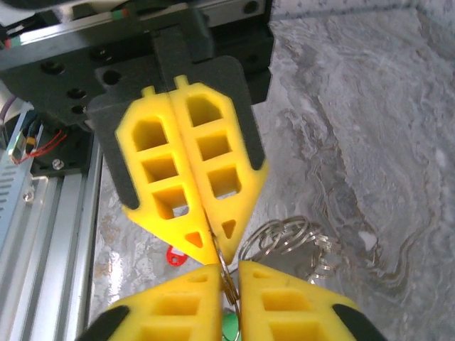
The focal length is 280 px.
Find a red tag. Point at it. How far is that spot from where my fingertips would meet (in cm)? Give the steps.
Where the fingertips would meet: pixel (231, 275), depth ≈ 9.3 cm
Red tag: pixel (175, 257), depth ≈ 28.8 cm
Ahead = object depth - fingertip depth = 28.8 - 9.3 = 19.5 cm
Right of the fingertips ≈ -5.6 cm
Down from the fingertips ≈ 5.5 cm
Straight-line distance = √(ahead² + right² + down²) = √(19.5² + (-5.6)² + 5.5²) = 21.0 cm
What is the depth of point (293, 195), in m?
0.336
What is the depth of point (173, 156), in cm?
9.3
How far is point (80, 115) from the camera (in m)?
0.118
